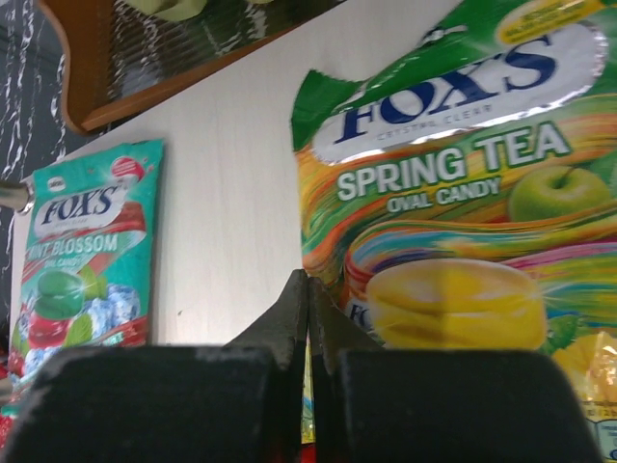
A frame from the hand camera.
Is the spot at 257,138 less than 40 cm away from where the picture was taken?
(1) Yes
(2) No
(1) Yes
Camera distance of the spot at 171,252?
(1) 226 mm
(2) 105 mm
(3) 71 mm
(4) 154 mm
(1) 226 mm
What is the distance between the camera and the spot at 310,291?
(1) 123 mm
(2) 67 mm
(1) 123 mm
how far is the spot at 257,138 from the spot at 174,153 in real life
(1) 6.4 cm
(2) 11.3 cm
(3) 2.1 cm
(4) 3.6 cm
(1) 6.4 cm
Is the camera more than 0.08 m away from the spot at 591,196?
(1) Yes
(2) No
(1) Yes
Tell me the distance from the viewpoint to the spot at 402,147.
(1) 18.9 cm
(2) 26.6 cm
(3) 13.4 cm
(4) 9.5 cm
(3) 13.4 cm
